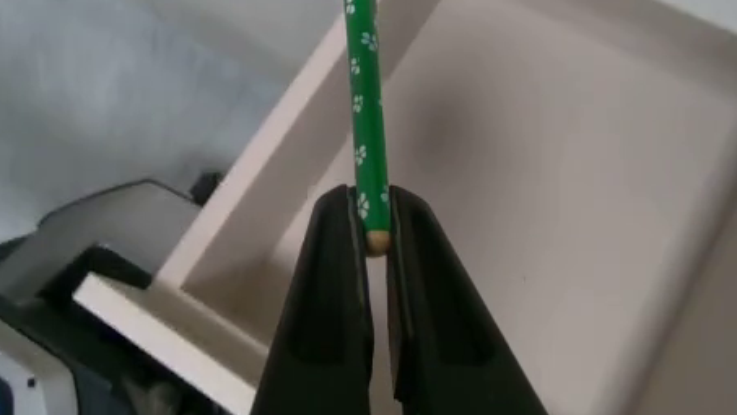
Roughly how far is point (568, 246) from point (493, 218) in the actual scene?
My estimate is 6.9 centimeters.
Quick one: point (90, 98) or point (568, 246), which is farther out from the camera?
My answer is point (90, 98).
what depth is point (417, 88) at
Its depth is about 49.4 centimeters.
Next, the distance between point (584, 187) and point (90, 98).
Roughly 88.4 centimeters in a straight line.
